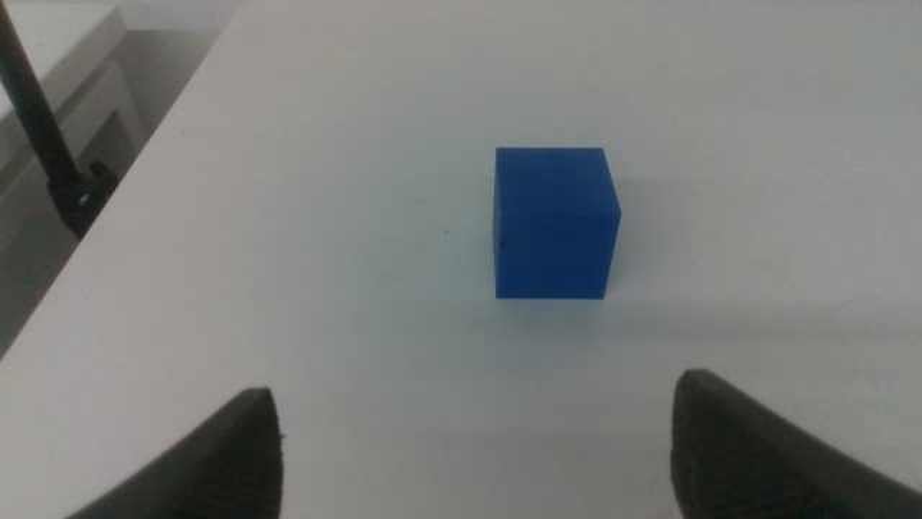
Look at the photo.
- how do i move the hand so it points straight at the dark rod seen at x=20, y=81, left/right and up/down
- 276 millimetres to the left and 24 millimetres up in the gripper's own frame.
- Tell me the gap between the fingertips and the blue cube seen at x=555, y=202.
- About 154 millimetres from the blue cube seen at x=555, y=202.
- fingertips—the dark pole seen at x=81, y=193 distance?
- Approximately 432 millimetres.
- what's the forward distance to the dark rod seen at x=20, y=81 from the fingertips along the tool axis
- 323 millimetres from the fingertips.
